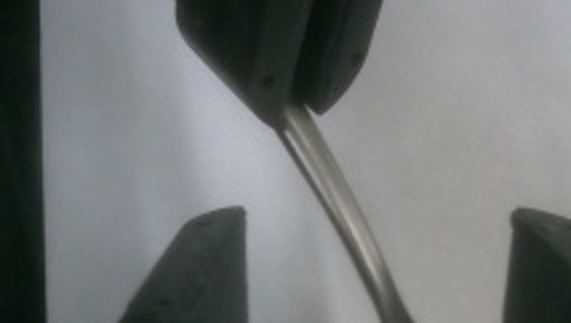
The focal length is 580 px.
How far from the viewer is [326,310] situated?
0.151 metres

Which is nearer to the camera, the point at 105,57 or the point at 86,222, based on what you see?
the point at 86,222

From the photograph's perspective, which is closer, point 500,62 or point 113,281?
point 113,281

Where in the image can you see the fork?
(388, 318)

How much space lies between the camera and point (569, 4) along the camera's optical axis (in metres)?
0.219

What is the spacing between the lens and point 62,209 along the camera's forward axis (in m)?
0.150

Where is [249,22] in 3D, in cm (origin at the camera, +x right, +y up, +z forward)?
(-0.5, 2.0, 8.6)

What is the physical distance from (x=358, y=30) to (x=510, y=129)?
0.109 m

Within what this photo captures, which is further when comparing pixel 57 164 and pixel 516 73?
pixel 516 73

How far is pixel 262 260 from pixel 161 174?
0.117ft

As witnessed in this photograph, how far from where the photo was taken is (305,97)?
4.23 inches

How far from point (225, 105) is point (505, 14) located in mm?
111

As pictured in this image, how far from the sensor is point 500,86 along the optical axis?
195 millimetres

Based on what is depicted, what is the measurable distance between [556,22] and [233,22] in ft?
0.551

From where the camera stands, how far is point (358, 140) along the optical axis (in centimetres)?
17.5

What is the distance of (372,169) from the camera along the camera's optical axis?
0.172 m

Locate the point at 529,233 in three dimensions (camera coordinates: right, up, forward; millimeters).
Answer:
(38, -11, 88)

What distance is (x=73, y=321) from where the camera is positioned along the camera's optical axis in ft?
0.455
